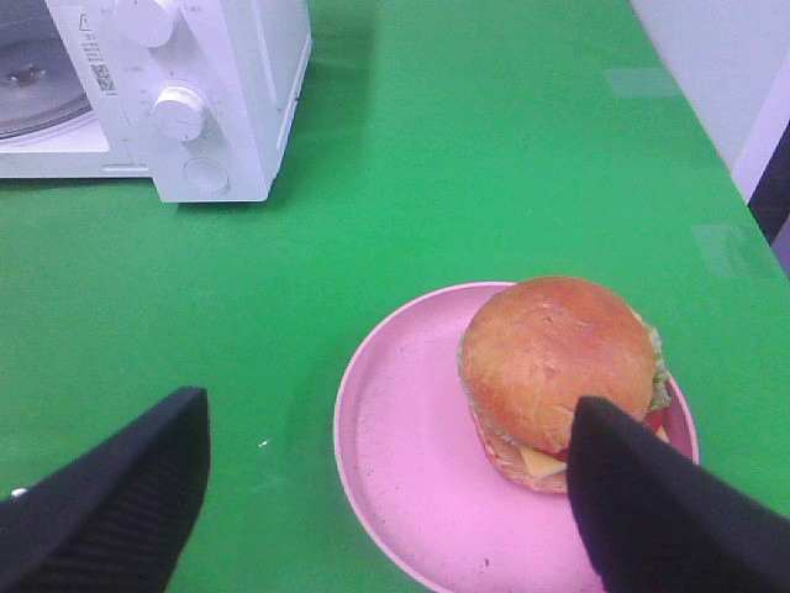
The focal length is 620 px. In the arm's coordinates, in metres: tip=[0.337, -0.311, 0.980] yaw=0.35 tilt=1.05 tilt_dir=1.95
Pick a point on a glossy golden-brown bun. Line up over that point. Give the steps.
Glossy golden-brown bun: at (556, 358)
Spot straight below the gripper: below the image
Error right in the image ≈ 0.076 m
Error up in the image ≈ 0.107 m
Image right, in the arm's axes = (cos(yaw), sin(yaw)) = (cos(0.35), sin(0.35)) = (0.939, 0.343)
Image up, in the arm's axes = (-sin(yaw), cos(yaw)) = (-0.343, 0.939)
Move = error right · image right + error up · image up = 0.076 · (0.939, 0.343) + 0.107 · (-0.343, 0.939) = (0.035, 0.127) m
Goal = tip + move = (0.337, -0.311) + (0.035, 0.127) = (0.372, -0.184) m
Length of the move = √(0.035² + 0.127²) = 0.132 m
Already lined up (within 0.02 m)? 0.132 ≥ 0.02, so no
